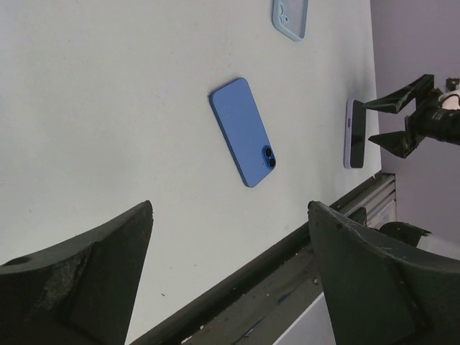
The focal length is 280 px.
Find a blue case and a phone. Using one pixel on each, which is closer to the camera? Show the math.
Blue case: pixel (232, 102), depth: about 37.7 cm
Phone: pixel (355, 122), depth: about 60.6 cm
Depths: 37.7 < 60.6
Answer: blue case
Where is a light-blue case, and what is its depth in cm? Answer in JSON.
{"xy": [290, 12], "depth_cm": 45.0}
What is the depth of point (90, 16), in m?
0.26
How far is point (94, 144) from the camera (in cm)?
27.1
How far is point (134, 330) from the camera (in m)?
0.31
